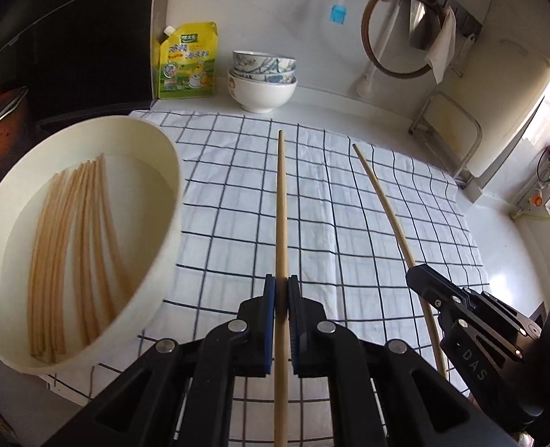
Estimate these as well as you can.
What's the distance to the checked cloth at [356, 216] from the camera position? approx. 29.6cm
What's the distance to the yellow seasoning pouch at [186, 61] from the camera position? approx. 37.4cm
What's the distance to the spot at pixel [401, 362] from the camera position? approx. 5.5cm
